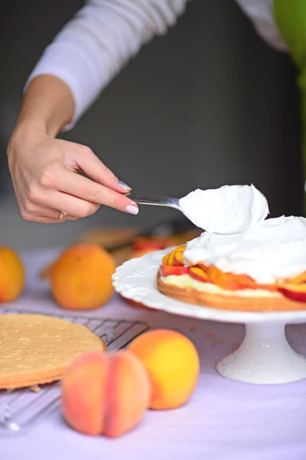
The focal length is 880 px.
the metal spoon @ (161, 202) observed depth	32 in
